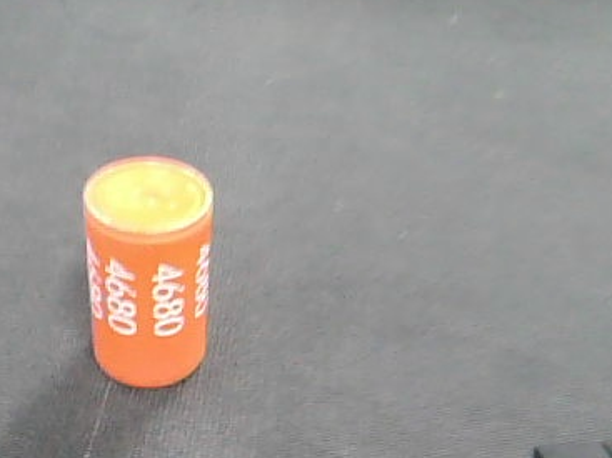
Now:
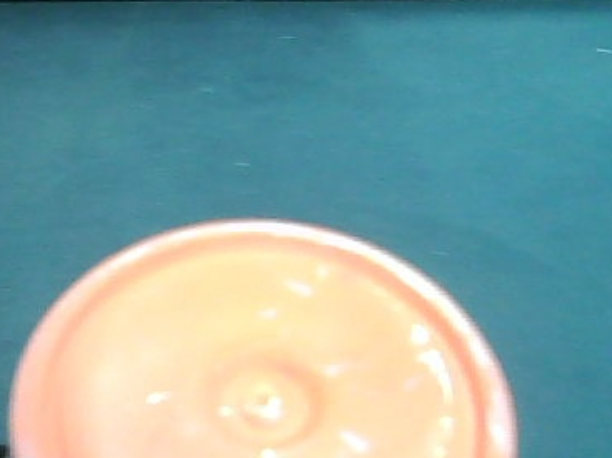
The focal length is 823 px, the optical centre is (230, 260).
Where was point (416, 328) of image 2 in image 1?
moved
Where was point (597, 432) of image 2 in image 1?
out of view
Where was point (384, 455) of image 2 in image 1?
moved
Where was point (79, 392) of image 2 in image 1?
moved
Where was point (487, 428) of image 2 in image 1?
moved
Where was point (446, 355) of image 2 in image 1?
moved
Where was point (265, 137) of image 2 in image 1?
[527, 73]
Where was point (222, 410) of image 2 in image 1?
moved
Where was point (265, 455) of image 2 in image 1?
moved
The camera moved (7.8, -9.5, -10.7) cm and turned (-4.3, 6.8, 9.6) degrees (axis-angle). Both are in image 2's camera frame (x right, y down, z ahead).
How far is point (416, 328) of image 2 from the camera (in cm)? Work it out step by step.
Match in image 1: it moved, so can't triangulate
Depth ≈ 9.6 cm
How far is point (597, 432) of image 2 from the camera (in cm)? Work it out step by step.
Match in image 1: out of view, so can't triangulate
Depth ≈ 47.2 cm
